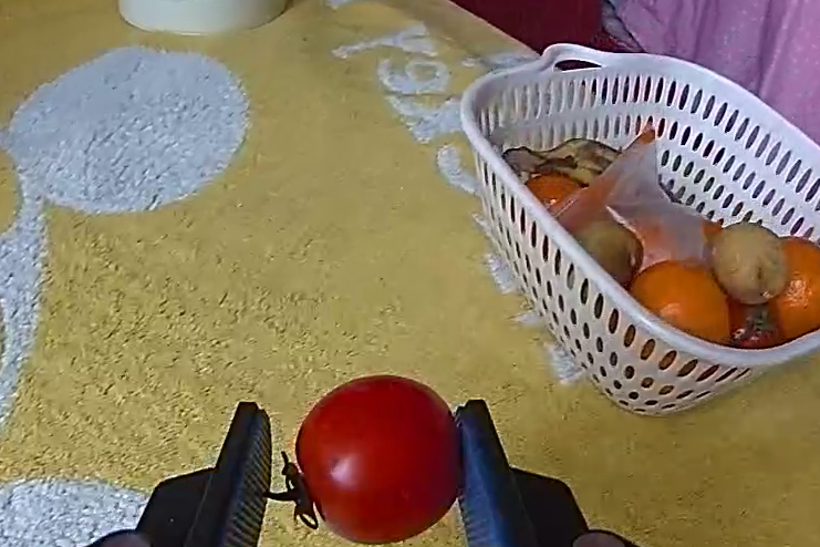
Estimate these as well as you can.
Q: I need the width of the red tomato at pixel <376, 453>.
a: 22.0 centimeters b: 5.4 centimeters c: 10.9 centimeters d: 2.7 centimeters
A: d
Q: I want to know how far the red tomato at pixel <376, 453> is from the camera.
a: 10.6 centimeters b: 2.6 centimeters c: 6.7 centimeters d: 4.2 centimeters
A: a
